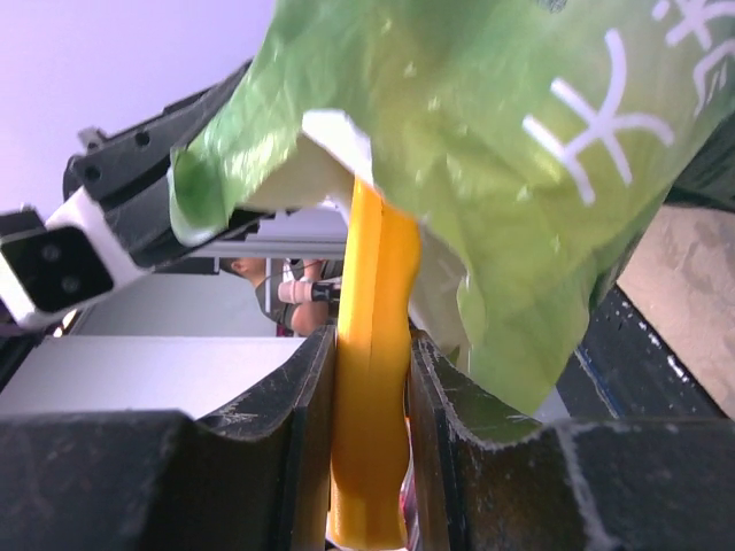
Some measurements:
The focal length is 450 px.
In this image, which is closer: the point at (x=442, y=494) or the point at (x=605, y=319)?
Looking at the point at (x=442, y=494) and the point at (x=605, y=319), what sits nearer the lens is the point at (x=442, y=494).
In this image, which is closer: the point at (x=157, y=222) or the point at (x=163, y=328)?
Looking at the point at (x=157, y=222) and the point at (x=163, y=328), what sits nearer the lens is the point at (x=157, y=222).
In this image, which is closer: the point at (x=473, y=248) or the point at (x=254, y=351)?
Looking at the point at (x=473, y=248) and the point at (x=254, y=351), what sits nearer the lens is the point at (x=473, y=248).
